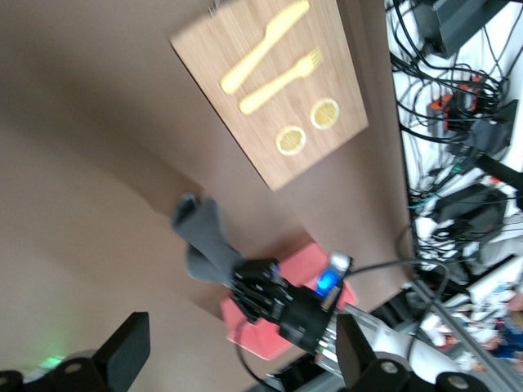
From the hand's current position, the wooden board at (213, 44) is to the left.
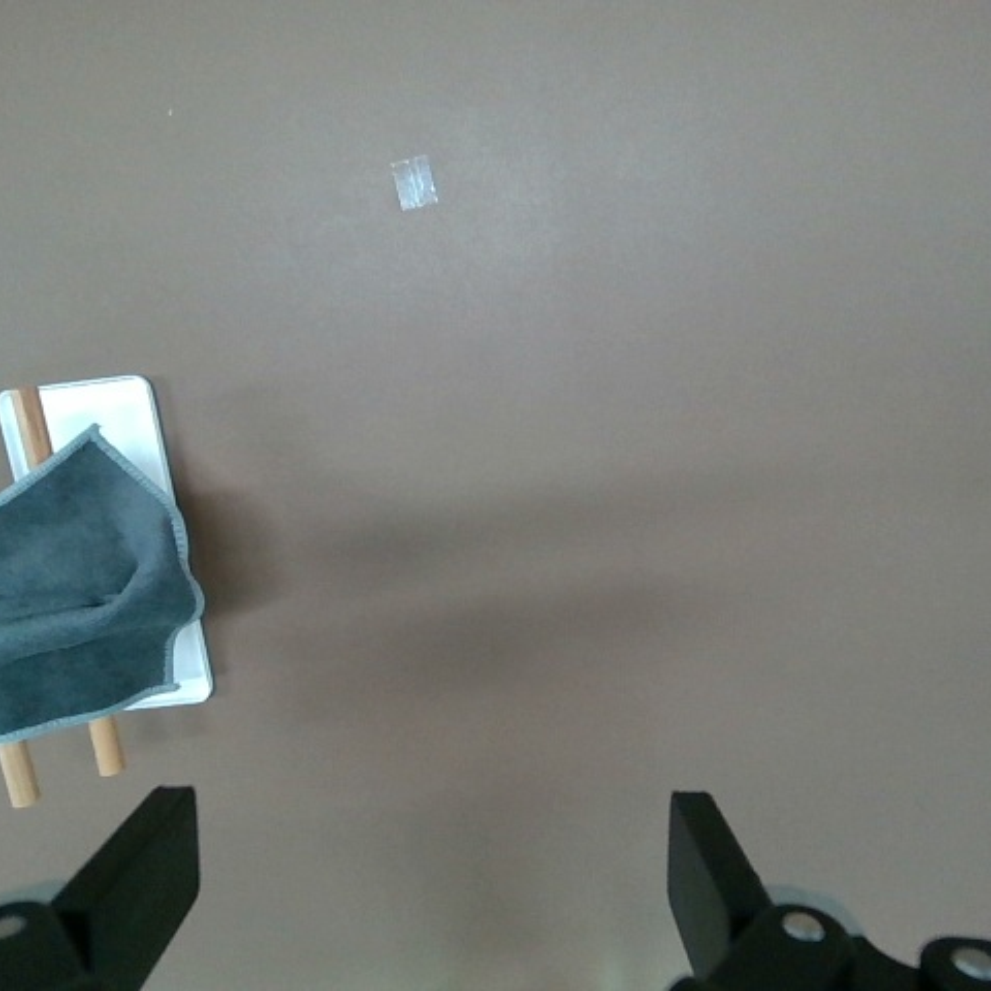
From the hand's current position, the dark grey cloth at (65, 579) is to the left.
